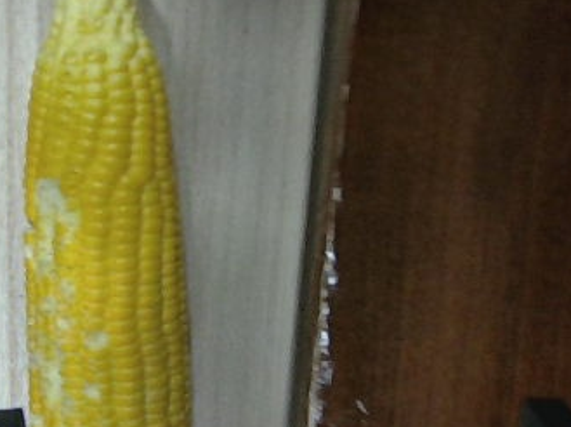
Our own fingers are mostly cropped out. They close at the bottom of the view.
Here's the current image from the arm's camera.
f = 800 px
Counting only the direction the gripper points, the corn is ahead of the jaw tips by 72mm.
To grasp the corn, the jaws have to slide left.
In the gripper frame, the corn's up/down displacement from the approach line is 4mm up.
